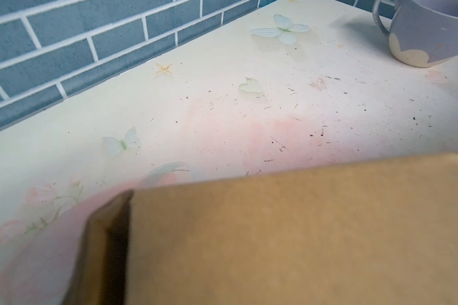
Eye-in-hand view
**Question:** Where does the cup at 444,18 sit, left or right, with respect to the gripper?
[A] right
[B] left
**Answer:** [A]

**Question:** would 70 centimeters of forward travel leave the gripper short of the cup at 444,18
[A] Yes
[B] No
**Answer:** [B]

